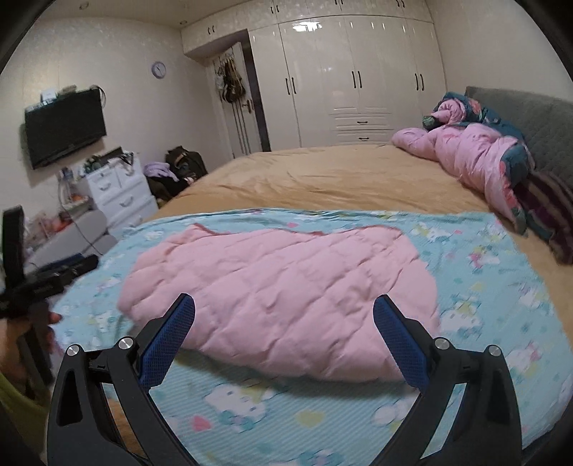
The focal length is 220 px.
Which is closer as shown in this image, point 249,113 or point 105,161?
point 105,161

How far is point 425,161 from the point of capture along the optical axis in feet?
3.619

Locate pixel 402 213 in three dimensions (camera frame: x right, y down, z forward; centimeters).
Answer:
(35.5, -6.5, 59.7)

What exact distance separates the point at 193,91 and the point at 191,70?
0.388m

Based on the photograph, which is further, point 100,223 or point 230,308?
point 100,223

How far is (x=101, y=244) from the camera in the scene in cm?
110.8

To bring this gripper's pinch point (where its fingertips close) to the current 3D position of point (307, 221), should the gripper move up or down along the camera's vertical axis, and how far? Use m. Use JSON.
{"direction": "up", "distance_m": 0.079}

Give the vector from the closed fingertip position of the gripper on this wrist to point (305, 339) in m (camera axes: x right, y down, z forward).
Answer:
(0.024, 0.089, 0.115)

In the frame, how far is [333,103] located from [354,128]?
0.398 metres

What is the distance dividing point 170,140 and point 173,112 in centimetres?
40.2

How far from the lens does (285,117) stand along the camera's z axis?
245.5 centimetres

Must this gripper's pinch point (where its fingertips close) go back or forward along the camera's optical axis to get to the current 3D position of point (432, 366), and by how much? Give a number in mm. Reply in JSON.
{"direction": "back", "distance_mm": 75}

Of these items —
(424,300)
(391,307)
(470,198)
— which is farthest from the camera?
(470,198)

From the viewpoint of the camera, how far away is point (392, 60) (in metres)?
1.725

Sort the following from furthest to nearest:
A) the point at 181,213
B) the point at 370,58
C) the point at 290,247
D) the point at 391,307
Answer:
the point at 370,58 → the point at 181,213 → the point at 290,247 → the point at 391,307

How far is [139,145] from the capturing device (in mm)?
1774

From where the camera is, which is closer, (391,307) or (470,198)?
(391,307)

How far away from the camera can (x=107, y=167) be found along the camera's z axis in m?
1.185

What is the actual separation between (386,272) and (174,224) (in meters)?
0.777

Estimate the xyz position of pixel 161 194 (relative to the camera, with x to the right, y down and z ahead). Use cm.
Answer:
(-106.9, -35.9, 167.5)

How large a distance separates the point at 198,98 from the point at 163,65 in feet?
2.837

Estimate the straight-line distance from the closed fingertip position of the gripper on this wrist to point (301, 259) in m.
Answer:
0.227

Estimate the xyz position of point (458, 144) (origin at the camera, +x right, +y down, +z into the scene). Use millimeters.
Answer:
(800, -419, 708)

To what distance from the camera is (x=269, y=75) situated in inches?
85.39

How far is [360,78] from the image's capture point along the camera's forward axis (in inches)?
77.85

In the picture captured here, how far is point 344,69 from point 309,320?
2734mm

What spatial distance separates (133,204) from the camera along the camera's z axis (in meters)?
1.447
